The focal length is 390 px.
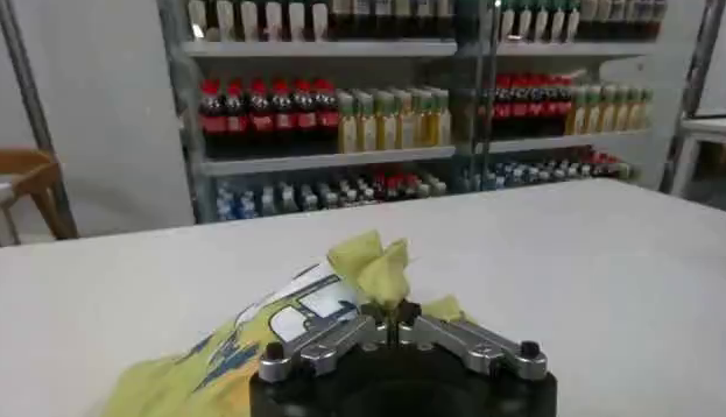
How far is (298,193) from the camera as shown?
146.9 centimetres

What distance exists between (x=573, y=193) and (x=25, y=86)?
1935mm

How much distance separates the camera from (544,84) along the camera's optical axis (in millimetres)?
1539

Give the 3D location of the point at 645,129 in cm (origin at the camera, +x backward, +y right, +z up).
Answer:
(-171.1, 127.1, 35.5)

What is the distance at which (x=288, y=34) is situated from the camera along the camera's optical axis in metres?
1.228

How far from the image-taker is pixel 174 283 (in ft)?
1.365

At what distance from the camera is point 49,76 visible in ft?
5.007

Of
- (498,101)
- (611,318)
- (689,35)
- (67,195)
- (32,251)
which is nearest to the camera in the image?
(611,318)

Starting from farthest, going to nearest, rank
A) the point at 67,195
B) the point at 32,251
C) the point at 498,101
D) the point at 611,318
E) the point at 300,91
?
the point at 67,195 → the point at 498,101 → the point at 300,91 → the point at 32,251 → the point at 611,318

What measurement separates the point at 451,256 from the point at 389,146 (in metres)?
0.974

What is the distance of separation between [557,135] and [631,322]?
144.0 cm

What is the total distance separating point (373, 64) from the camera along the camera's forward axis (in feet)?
5.383

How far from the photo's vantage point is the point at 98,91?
1.580 metres

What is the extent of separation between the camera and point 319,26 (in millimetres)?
1230

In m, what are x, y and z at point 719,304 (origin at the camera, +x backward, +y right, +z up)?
(-0.362, 0.342, -0.092)

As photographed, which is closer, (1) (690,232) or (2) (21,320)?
(2) (21,320)

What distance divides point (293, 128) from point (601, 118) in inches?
51.63

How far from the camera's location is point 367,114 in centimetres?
134.7

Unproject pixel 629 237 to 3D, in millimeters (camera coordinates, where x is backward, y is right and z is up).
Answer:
(-511, 360, -39)

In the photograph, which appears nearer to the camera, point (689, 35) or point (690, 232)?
point (690, 232)

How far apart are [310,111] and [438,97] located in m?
0.468

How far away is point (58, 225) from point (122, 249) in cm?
102.7

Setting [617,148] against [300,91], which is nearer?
[300,91]
